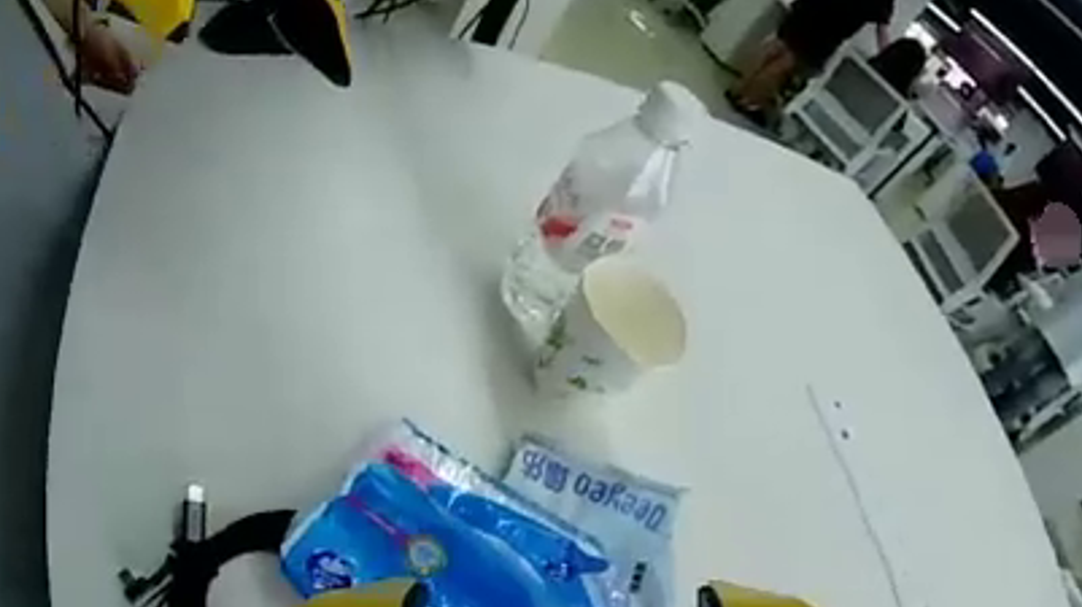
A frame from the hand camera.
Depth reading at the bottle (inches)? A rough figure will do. around 12 in
